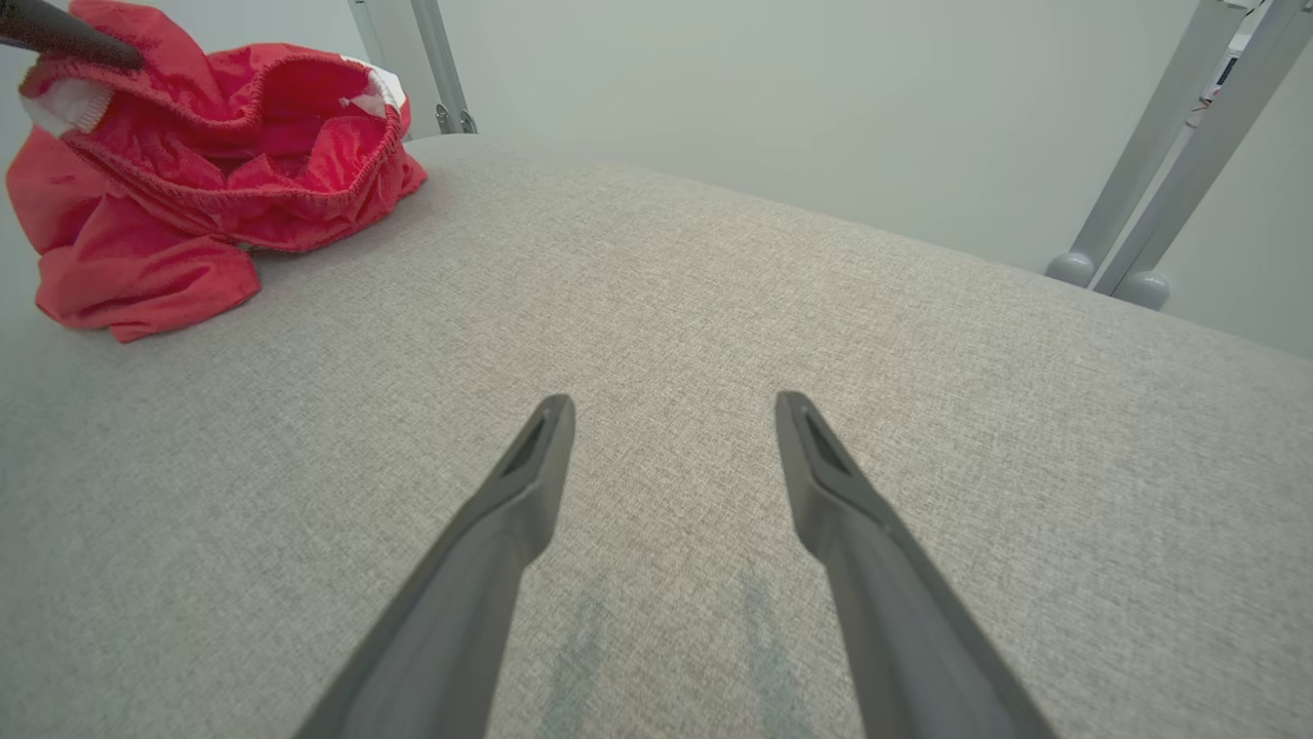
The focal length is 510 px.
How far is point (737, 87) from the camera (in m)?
0.625
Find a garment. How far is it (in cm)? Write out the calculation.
Pixel: (196, 173)
Edges: (172, 331), (244, 46)
Size in pixels = sqrt((244 - 172)^2 + (331 - 46)^2) = 294 px
Actual size ≈ 16.8 cm
Distance = focal length * actual size / size in pixels = 510 * 16.8 / 294 = 29.1 cm
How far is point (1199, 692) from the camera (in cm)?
12.6
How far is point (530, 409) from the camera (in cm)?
21.1
